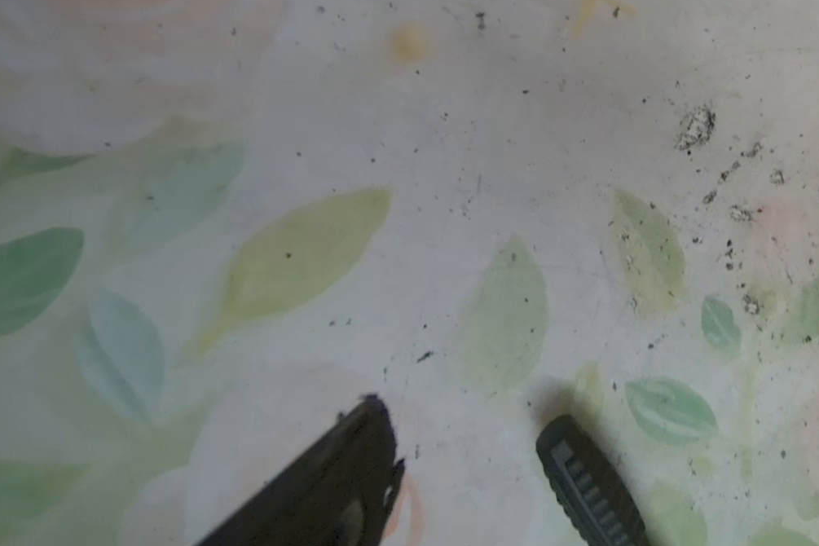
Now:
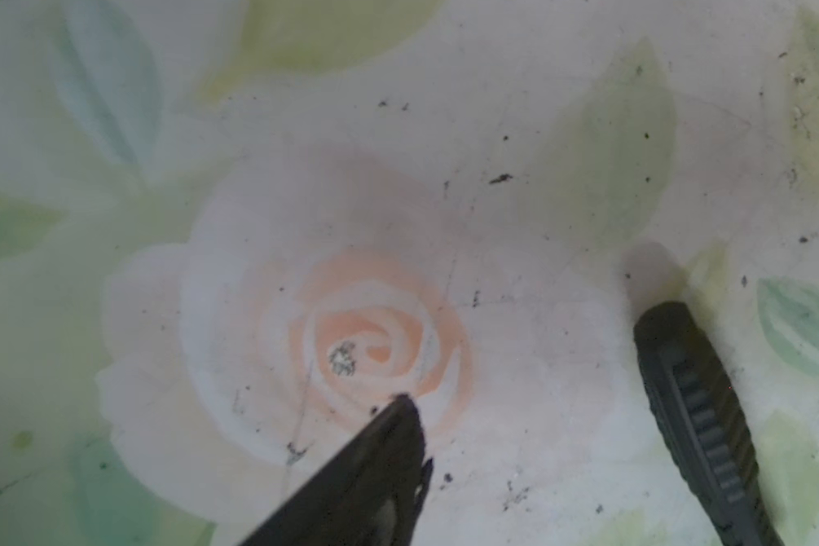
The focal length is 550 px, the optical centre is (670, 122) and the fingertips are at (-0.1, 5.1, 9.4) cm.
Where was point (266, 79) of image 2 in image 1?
[244, 326]
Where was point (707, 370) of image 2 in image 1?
[590, 458]
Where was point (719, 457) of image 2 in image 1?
[609, 522]
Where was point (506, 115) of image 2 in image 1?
[423, 309]
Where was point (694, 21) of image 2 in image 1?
[546, 215]
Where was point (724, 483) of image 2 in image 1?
[617, 541]
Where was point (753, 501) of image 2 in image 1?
out of view
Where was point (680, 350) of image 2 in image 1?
[568, 448]
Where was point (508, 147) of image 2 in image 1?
[428, 332]
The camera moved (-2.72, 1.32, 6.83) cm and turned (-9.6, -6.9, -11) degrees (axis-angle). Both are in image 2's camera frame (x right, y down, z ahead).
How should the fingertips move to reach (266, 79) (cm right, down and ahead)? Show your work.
In image 1: (244, 326)
Lens distortion: small
Corrected for the turn = (244, 326) rotated by (9.6, 6.9, 11) degrees = (334, 147)
Parallax in x = 334 - 266 = 68 px
Pixels from centre = 334 - 670 = -336 px
Depth = (focal length * move right - pixels from centre * move ahead) / parallax = (550 * (-2.72) - (-336) * 6.83) / 68 = (-1496 - (-2294.88)) / 68 = 798.88 / 68 = 11.7 cm
Right of the camera = (x - centre x) * depth / focal length = (266 - 670) * 11.7 / 550 = -8.6 cm
Down from the camera = (y - centre y) * depth / focal length = (79 - 122) * 11.7 / 550 = -0.9 cm
From the fingertips = (right, down, depth) - fingertips = (-8.6, -0.9, 11.7) - (-0.1, 5.1, 9.4) = (-8.5, -6.0, 2.3) cm
Is that point where the fingertips would close? no
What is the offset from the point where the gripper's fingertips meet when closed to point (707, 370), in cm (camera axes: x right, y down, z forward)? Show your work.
In image 1: (590, 458)
Lens distortion: small
Corrected for the turn = (590, 458) rotated by (9.6, 6.9, 11) degrees = (612, 326)
Parallax in x = 612 - 707 = -95 px
Pixels from centre = 612 - 670 = -58 px
Depth = (focal length * move right - pixels from centre * move ahead) / parallax = (550 * (-2.72) - (-58) * 6.83) / (-95) = (-1496 - (-396.14)) / (-95) = -1099.86 / (-95) = 11.6 cm
Right of the camera ~ 0.8 cm
Down from the camera ~ 4.9 cm
From the fingertips = (right, down, depth) - fingertips = (0.8, 4.9, 11.6) - (-0.1, 5.1, 9.4) = (0.9, -0.2, 2.2) cm
Is that point where the fingertips would close? no
